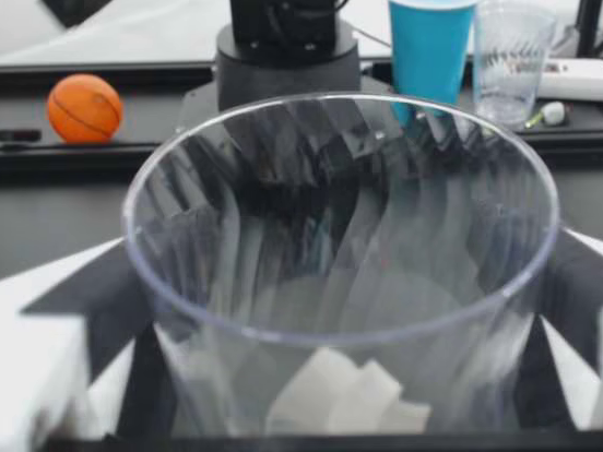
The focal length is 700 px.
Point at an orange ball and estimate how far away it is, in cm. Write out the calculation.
Position in the image: (84, 107)
Endpoints: (47, 108), (122, 108)
Span in the image = 122 − 47 = 75 px
True span ≈ 6.2 cm
Depth = focal length × true span / span in the image = 700 × 6.2 / 75 = 57.9 cm
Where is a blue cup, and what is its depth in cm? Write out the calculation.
Position in the image: (432, 9)
Endpoints: (391, 26), (466, 43)
Span in the image = √((466 − 391)² + (43 − 26)²) = 77 px
True span ≈ 7.2 cm
Depth = focal length × true span / span in the image = 700 × 7.2 / 77 = 65.5 cm
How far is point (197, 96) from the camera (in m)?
0.653
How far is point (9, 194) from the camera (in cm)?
56.6
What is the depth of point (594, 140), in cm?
62.1
